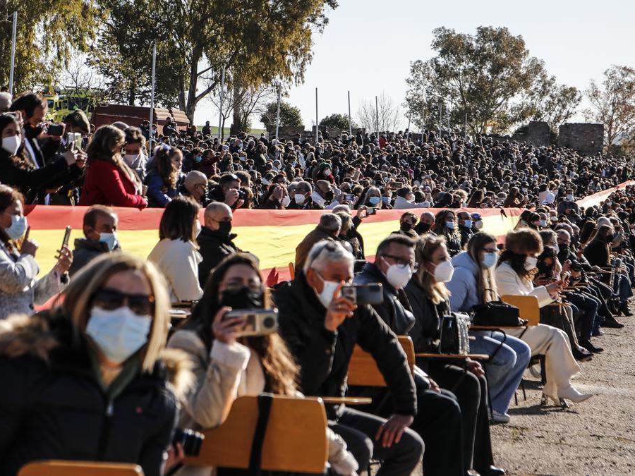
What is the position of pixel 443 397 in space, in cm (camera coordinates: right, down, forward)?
(76, 96, 620)

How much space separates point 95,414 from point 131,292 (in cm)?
39

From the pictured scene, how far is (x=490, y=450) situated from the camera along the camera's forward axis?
6.94 metres

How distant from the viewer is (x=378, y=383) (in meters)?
6.03

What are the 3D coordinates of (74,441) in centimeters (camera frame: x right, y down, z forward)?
(-74, 62, 308)

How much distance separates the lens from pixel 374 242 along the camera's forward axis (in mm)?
14839

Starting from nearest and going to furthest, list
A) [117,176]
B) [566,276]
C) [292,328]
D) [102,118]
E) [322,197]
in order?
[292,328]
[117,176]
[566,276]
[322,197]
[102,118]

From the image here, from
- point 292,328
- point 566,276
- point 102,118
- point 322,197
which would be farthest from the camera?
point 102,118

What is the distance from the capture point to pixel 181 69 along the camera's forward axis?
179ft

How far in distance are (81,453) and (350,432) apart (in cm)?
223

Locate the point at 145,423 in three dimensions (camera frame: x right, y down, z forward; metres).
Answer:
(-0.55, 0.59, 3.22)

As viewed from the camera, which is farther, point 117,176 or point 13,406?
point 117,176

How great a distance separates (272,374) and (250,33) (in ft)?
167

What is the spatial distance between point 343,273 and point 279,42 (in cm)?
5080

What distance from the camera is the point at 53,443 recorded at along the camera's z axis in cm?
306

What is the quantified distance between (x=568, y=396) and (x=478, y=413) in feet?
9.59

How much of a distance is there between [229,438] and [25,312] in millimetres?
1985

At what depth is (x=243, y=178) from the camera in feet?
36.7

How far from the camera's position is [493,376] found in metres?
8.46

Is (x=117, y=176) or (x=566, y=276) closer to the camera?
(x=117, y=176)

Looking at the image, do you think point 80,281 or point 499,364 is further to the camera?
point 499,364

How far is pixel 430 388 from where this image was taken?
629 centimetres

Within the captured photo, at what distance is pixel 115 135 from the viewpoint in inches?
317
